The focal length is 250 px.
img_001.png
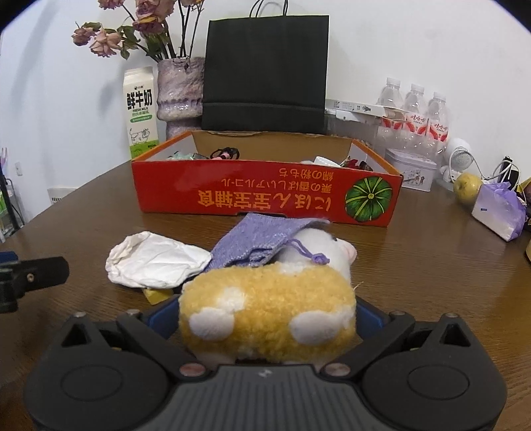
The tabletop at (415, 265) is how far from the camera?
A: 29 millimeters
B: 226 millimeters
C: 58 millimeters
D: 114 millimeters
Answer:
B
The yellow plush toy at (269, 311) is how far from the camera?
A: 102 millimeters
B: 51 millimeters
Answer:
A
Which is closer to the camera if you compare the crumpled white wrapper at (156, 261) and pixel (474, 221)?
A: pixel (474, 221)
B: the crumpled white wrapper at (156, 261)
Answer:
B
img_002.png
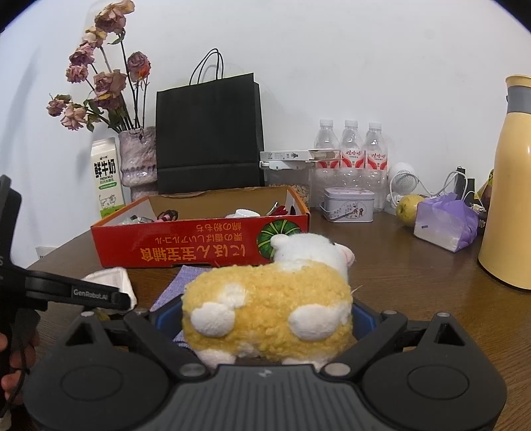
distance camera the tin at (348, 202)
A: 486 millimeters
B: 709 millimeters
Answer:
A
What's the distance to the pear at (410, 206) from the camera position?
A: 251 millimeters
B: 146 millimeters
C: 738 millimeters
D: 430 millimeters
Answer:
D
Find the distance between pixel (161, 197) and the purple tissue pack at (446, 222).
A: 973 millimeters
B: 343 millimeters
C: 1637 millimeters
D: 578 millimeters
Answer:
D
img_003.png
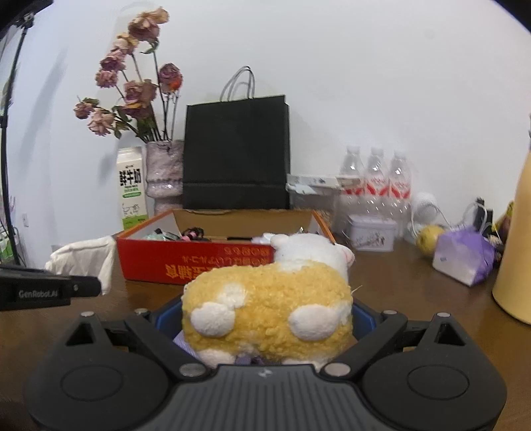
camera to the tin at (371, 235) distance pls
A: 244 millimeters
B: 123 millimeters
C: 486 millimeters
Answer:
C
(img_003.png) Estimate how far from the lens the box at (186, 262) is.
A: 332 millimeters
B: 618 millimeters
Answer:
A
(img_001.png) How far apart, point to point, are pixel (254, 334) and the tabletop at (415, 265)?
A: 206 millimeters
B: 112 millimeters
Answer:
A
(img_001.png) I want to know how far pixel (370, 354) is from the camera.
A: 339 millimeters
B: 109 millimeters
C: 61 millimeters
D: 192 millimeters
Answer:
C
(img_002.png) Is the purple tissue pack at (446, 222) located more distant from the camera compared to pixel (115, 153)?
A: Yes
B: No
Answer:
B
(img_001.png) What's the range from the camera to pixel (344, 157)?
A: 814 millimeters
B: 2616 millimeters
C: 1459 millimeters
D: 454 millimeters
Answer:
D
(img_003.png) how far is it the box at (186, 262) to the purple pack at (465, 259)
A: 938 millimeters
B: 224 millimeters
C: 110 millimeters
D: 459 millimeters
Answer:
D
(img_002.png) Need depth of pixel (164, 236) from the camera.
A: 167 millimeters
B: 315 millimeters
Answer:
B
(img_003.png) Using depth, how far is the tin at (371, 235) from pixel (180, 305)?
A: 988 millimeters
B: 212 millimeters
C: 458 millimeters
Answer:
C
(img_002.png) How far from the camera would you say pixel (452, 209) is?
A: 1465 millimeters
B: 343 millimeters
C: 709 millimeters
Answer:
B
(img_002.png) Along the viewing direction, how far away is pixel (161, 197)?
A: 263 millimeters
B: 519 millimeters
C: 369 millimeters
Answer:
B
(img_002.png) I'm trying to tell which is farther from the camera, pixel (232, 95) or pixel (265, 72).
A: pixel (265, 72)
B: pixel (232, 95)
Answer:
A
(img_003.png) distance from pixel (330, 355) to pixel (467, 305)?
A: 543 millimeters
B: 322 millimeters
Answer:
B
